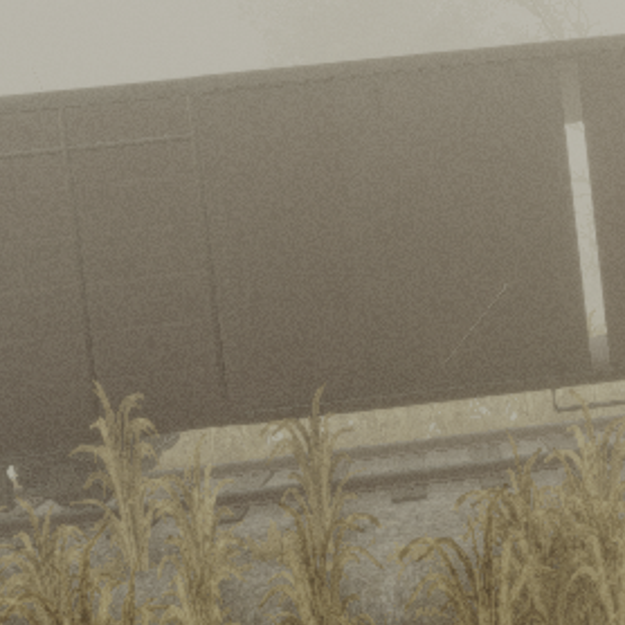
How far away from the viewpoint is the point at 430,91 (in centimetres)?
746

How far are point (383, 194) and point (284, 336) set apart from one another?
1831mm

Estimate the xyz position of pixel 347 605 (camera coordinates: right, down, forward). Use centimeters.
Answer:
(32, 234, 590)

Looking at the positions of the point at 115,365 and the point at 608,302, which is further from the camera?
the point at 115,365

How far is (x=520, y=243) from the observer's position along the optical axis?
7395 millimetres

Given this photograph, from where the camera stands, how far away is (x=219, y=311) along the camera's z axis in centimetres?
790

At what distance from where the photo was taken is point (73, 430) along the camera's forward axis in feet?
26.8

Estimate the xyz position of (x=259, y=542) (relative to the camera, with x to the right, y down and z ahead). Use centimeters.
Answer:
(-48, 237, 777)

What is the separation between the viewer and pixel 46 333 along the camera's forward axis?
321 inches

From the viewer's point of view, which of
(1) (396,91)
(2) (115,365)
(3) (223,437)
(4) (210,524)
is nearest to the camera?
(4) (210,524)

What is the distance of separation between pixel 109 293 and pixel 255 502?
2880mm

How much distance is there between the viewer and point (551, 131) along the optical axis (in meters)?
7.30

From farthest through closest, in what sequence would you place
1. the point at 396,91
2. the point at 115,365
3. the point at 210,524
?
the point at 115,365 > the point at 396,91 > the point at 210,524

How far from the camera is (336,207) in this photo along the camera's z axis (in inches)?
302

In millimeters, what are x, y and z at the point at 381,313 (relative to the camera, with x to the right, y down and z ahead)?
(768, -1, 7635)

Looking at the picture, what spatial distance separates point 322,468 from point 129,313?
2609 mm

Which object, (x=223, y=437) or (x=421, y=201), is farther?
(x=223, y=437)

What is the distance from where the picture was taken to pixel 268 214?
778cm

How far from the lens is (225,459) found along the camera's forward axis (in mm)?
12220

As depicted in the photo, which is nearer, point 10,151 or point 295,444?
point 295,444

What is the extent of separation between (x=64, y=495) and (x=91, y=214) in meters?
3.18

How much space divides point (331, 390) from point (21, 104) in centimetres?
437

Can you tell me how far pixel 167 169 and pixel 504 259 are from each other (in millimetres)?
3685
